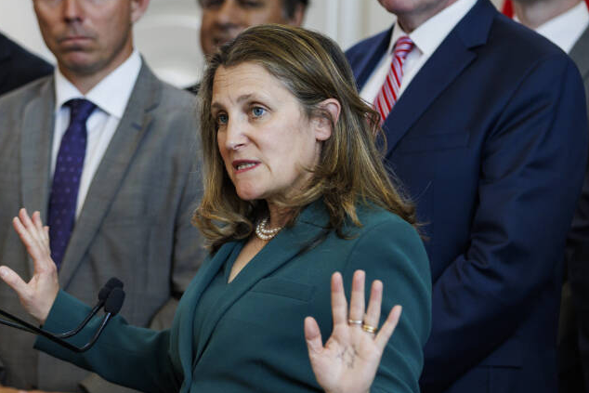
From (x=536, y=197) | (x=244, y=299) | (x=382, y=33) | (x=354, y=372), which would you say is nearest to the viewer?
(x=354, y=372)

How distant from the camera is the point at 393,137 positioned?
17.5 ft

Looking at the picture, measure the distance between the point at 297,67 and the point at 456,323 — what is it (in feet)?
3.32

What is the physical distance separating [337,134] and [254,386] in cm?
49

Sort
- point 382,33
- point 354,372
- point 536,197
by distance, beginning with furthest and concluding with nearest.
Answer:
point 382,33, point 536,197, point 354,372

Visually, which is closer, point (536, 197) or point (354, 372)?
point (354, 372)

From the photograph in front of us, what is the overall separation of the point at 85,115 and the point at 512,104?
131cm

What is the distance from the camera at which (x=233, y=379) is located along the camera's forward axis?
387 centimetres

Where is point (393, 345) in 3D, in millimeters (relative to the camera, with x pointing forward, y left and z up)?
(3660, -142, -213)

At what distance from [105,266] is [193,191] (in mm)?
275

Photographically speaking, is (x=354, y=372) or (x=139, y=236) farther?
(x=139, y=236)

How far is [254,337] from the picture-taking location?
3.83 m

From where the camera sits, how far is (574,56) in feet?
22.8

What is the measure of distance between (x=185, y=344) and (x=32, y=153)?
6.78ft

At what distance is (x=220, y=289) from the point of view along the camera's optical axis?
4074 mm

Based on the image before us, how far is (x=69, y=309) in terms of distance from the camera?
4.48 m

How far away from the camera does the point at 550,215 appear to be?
16.8 feet

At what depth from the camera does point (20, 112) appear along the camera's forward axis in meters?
6.23

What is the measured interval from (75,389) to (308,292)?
1.98 m

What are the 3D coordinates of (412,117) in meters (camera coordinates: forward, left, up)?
(5.33, -0.25, 0.17)

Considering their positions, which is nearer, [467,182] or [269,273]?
[269,273]

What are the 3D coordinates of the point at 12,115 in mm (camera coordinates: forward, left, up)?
(6247, 693, 199)

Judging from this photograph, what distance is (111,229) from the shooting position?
581cm
